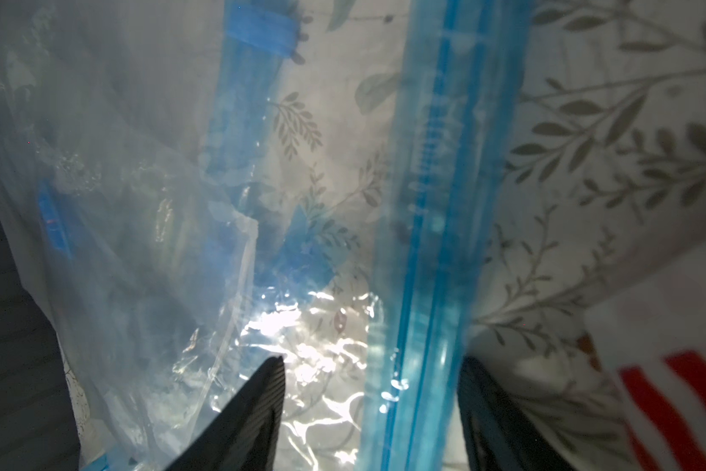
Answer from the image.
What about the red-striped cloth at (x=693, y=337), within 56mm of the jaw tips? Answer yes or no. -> no
